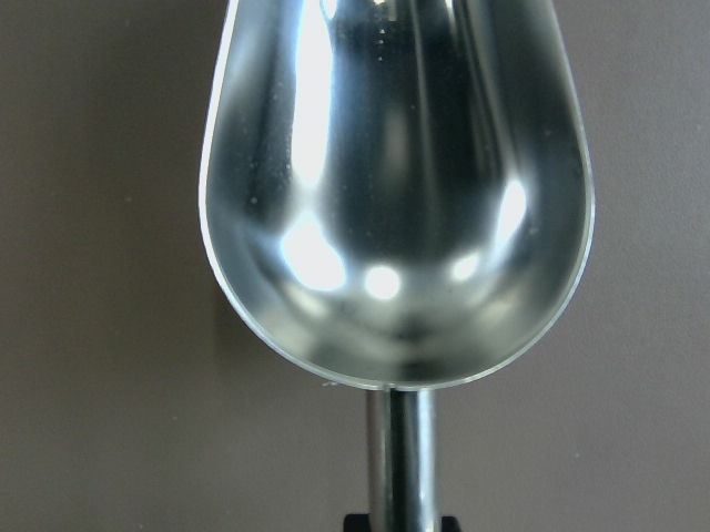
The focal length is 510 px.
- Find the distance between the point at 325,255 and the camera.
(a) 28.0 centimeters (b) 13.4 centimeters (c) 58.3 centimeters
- b
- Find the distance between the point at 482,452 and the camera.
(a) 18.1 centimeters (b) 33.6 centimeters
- a
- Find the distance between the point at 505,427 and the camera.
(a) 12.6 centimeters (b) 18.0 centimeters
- b
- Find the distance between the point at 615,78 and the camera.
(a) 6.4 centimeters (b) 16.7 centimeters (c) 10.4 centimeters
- b
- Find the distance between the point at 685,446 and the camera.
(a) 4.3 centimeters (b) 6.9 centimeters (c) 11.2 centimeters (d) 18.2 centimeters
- d
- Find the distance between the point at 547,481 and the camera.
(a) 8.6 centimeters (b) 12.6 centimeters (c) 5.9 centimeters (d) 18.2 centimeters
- d
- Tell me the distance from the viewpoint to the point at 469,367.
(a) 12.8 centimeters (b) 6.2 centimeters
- a
